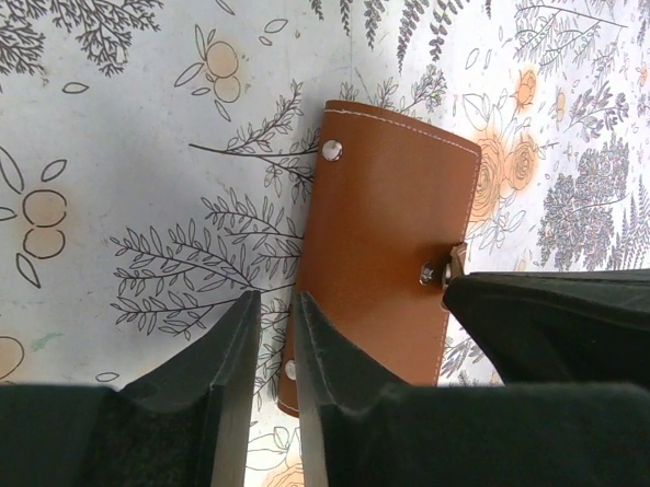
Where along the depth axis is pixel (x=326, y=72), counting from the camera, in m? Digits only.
0.15
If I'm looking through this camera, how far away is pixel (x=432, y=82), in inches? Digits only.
8
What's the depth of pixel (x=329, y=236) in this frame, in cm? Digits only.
15
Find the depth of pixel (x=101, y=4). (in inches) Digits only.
4
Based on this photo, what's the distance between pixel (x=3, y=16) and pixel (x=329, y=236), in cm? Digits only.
10
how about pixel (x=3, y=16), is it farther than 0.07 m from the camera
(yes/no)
Yes
